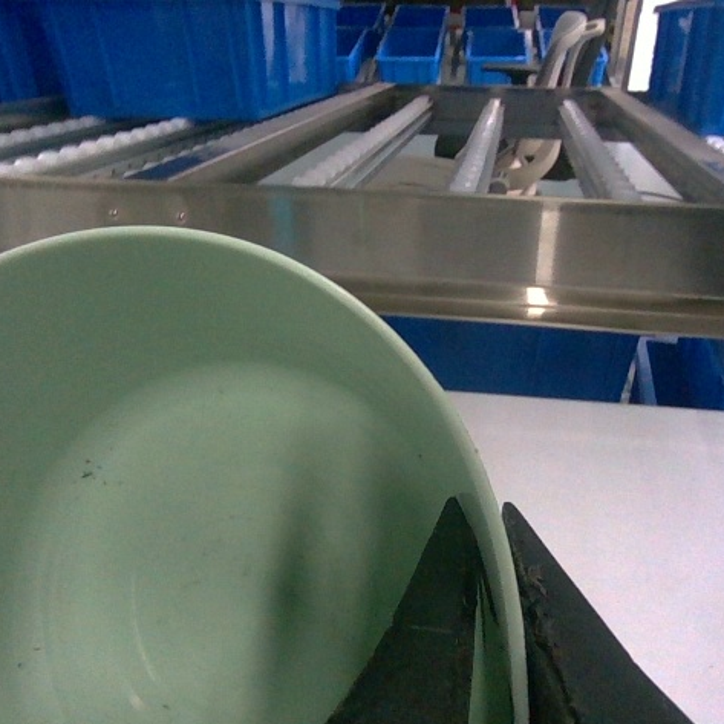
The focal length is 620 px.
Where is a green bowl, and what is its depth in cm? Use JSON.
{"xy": [193, 466], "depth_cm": 12.4}
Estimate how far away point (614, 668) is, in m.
0.066
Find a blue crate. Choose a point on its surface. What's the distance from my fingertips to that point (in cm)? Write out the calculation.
Where the fingertips would meet: pixel (480, 518), depth ≈ 10.1 cm
Blue crate: pixel (204, 60), depth ≈ 88.7 cm
Ahead = object depth - fingertip depth = 88.7 - 10.1 = 78.6 cm
Right of the fingertips ≈ -33.1 cm
Down from the fingertips ≈ -48.8 cm
Total distance = √(ahead² + right² + down²) = √(78.6² + (-33.1)² + (-48.8)²) = 98.3 cm
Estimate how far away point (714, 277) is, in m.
0.465
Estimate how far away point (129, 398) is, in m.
0.121
